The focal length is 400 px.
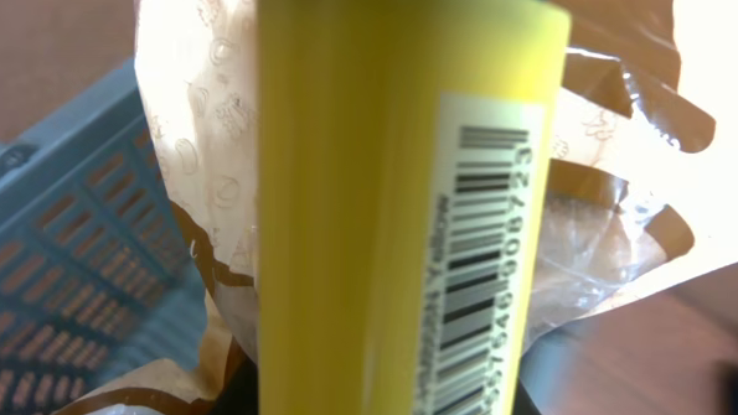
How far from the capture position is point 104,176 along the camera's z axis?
23.6 centimetres

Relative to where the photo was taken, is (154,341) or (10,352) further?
(154,341)

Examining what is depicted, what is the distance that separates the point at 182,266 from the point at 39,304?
145 mm

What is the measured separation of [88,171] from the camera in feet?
0.73

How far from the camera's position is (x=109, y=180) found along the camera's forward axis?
242mm

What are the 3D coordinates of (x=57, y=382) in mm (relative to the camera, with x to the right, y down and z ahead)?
(-253, 142, 317)

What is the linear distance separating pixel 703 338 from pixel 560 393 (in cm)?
25.1

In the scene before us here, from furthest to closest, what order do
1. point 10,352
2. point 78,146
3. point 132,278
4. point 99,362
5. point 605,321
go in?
1. point 605,321
2. point 99,362
3. point 132,278
4. point 10,352
5. point 78,146

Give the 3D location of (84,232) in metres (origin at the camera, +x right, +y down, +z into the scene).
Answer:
(-0.180, 0.016, 0.250)

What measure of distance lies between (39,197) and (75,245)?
0.06 m

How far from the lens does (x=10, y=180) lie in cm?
18.7

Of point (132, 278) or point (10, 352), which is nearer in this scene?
point (10, 352)

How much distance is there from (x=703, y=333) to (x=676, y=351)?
60mm

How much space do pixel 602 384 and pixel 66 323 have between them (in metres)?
0.57

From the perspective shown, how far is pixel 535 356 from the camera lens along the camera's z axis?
1.637 feet

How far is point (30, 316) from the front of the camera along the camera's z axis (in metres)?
0.25

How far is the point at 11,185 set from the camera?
0.19 m

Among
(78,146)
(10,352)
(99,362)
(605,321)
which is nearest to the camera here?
(78,146)

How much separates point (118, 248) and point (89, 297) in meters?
0.05

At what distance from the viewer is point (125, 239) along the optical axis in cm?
29.1

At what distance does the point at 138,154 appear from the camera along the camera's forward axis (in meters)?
0.25

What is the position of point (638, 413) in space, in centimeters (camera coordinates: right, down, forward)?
(33.4, 25.6, 49.6)

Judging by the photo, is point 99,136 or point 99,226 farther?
point 99,226
